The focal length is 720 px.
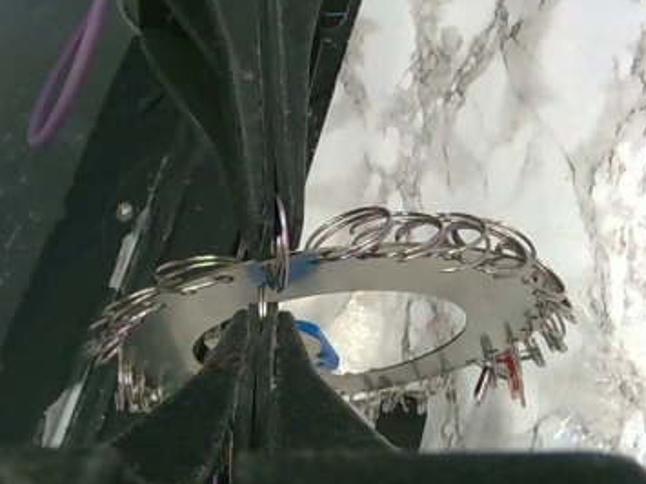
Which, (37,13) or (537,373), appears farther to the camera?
(37,13)

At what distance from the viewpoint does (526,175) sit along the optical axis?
391 millimetres

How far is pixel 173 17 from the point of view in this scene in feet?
0.608

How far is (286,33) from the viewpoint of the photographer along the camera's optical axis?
0.487 ft

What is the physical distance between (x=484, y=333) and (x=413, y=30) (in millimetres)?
292

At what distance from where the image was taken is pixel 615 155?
383mm

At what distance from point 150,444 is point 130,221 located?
368 mm

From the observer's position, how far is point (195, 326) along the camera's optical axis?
191 millimetres

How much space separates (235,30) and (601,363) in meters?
0.266

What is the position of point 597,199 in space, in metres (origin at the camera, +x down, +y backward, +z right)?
(-0.022, -0.376, 0.143)

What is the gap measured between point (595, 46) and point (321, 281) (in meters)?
0.312

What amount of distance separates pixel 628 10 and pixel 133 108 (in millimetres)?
312

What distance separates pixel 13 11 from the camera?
53.9 centimetres

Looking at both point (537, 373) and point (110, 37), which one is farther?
point (110, 37)

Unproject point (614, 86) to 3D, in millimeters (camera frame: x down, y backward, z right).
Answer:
(-87, -401, 162)

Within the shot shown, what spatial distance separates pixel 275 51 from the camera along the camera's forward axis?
0.150 metres

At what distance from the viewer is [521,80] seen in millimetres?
415

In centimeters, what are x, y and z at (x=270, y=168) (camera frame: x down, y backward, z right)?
(-1.6, -15.4, -1.1)

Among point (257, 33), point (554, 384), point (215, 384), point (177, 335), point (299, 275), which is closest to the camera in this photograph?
point (215, 384)

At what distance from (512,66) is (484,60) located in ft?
0.054

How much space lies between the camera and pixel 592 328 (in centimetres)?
34.9

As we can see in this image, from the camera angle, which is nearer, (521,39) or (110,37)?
(521,39)

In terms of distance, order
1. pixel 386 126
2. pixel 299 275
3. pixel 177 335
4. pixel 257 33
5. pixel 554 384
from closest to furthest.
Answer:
pixel 257 33
pixel 299 275
pixel 177 335
pixel 554 384
pixel 386 126
